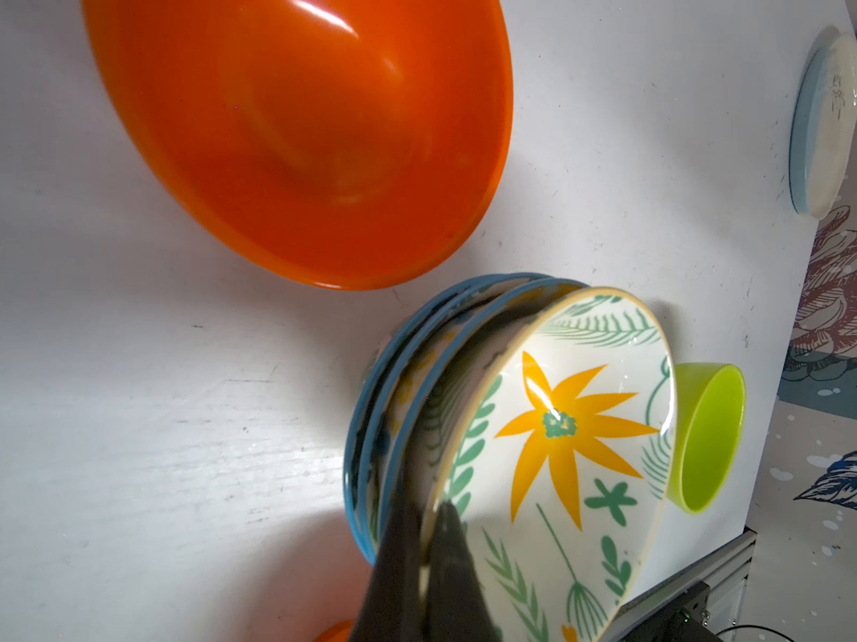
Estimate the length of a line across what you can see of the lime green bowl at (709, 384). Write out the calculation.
True size ≈ 12.0 cm
Edges: (702, 512), (711, 363)
Apparent size = √((711 - 702)² + (512 - 363)²) = 149 px
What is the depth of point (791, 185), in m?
0.452
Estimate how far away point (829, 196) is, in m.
0.504
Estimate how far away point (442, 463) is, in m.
0.081
